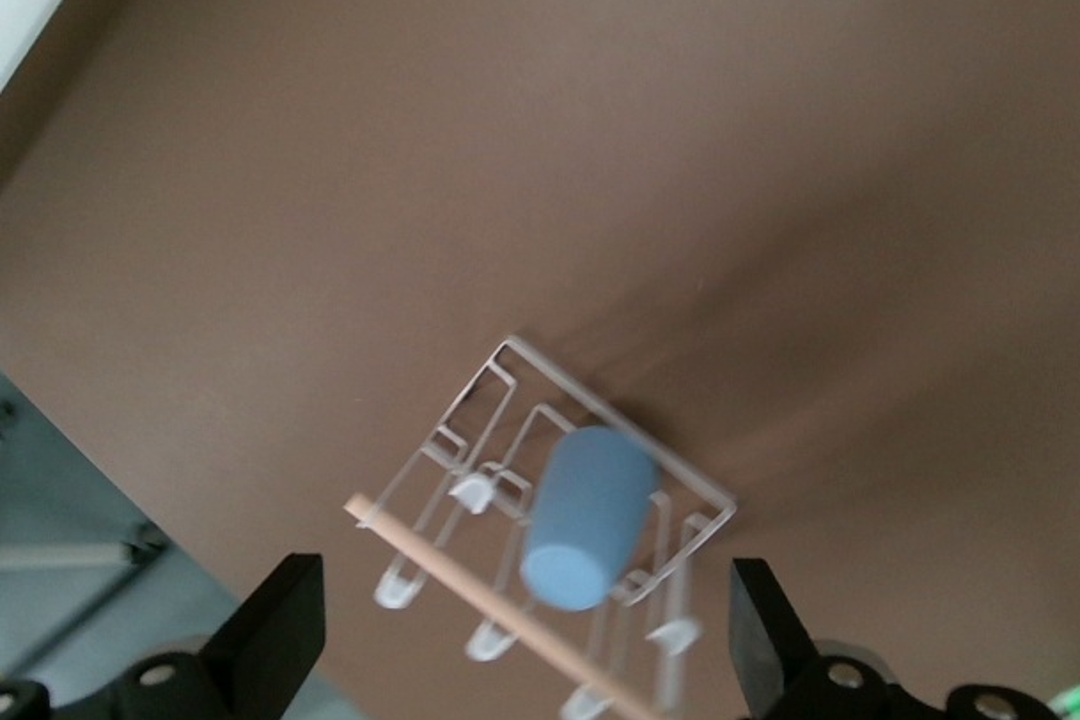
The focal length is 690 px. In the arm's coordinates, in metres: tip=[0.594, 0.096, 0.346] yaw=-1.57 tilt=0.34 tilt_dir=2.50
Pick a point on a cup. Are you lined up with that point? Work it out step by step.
Cup: at (584, 516)
Going straight down, the gripper lands at: (658, 225)
Offset right in the picture ~ -0.032 m
Offset up in the picture ~ -0.156 m
Picture right, in the arm's axes = (cos(yaw), sin(yaw)) = (cos(-1.57), sin(-1.57)) = (0.001, -1.000)
Picture up, in the arm's axes = (-sin(yaw), cos(yaw)) = (1.000, 0.001)
Move = offset right * picture right + offset up * picture up = -0.032 * (0.001, -1.000) + (-0.156) * (1.000, 0.001) = (-0.156, 0.032) m
New position = tip + move = (0.594, 0.096) + (-0.156, 0.032) = (0.438, 0.128) m
Distance to move = sqrt((-0.156)**2 + 0.032**2) = 0.159 m
Lined up (within 0.02 m)? 0.159 >= 0.02, so no
